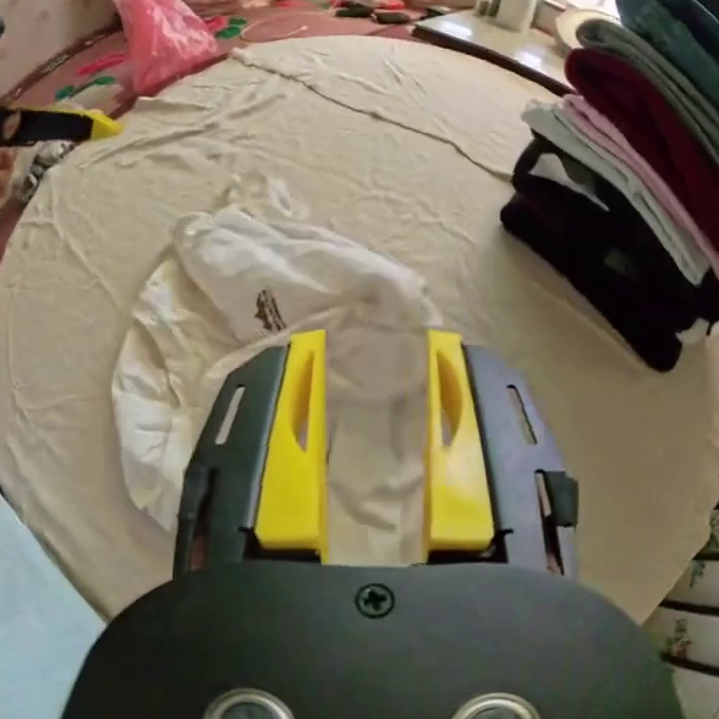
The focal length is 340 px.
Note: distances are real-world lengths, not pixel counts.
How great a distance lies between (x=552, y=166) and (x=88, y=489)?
0.66 metres

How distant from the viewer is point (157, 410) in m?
0.32

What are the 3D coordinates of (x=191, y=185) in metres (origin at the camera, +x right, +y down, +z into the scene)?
(-0.257, -0.259, 0.442)

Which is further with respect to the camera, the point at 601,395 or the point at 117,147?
the point at 117,147

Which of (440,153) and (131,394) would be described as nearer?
(131,394)

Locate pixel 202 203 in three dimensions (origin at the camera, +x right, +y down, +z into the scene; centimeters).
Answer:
(-22.7, -22.0, 43.0)

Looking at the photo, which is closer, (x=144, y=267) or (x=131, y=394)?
(x=131, y=394)

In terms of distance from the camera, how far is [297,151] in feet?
1.56

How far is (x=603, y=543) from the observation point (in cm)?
30.1

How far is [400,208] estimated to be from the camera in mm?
445

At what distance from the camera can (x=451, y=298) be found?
0.40 meters

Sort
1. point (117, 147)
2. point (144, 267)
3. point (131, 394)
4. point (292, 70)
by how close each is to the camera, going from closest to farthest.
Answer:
point (131, 394), point (144, 267), point (117, 147), point (292, 70)

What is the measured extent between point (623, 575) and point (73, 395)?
27.09 inches

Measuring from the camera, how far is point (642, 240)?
12.68 inches

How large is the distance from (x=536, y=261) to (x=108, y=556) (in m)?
0.64

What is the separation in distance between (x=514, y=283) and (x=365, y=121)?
1.291 feet

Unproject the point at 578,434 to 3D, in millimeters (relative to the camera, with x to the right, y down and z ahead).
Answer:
(255, 90, 346)

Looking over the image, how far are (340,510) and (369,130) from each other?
0.58 meters

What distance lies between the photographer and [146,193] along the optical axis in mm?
433

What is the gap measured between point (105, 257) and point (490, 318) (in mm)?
521

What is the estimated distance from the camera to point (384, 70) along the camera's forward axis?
0.61m

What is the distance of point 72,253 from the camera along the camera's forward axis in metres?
0.39

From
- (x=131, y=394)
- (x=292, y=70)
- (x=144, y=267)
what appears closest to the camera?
(x=131, y=394)
